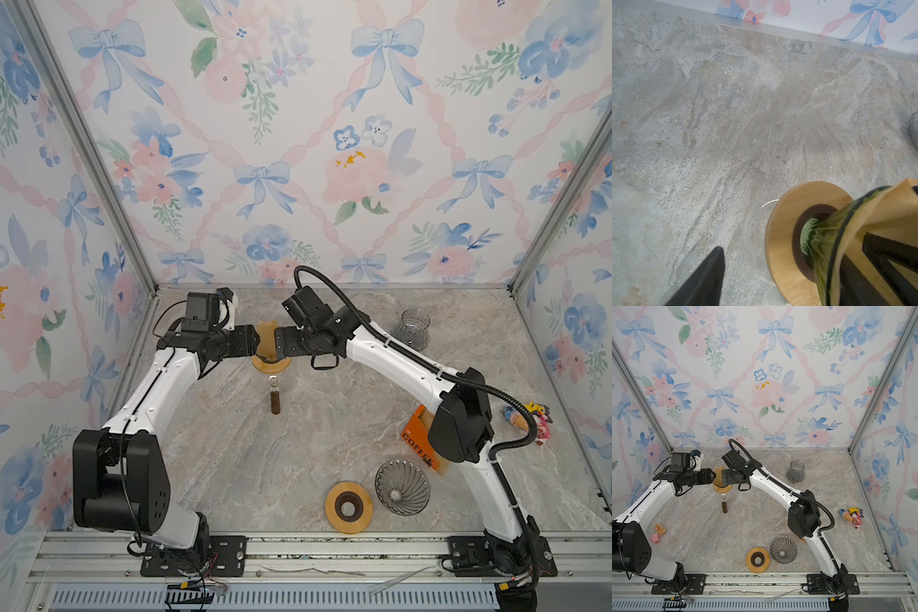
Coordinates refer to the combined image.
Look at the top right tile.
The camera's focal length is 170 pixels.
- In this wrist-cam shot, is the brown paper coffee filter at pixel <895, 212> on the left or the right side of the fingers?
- right
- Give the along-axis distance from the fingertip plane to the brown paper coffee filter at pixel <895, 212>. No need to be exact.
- 2 centimetres from the fingertips.
